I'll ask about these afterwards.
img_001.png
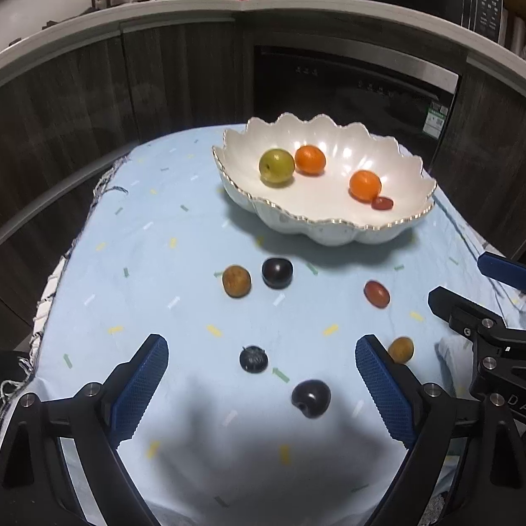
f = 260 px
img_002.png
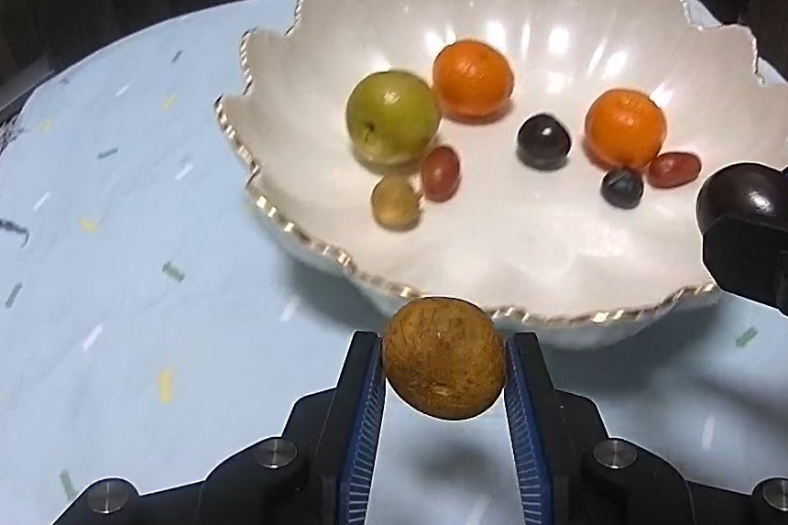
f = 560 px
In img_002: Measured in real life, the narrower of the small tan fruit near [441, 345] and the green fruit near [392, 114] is the small tan fruit.
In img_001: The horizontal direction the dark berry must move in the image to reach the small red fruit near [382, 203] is right.
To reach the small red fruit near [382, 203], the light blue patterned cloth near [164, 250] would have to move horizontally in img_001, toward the right.
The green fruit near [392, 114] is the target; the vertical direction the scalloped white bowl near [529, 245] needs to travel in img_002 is up.
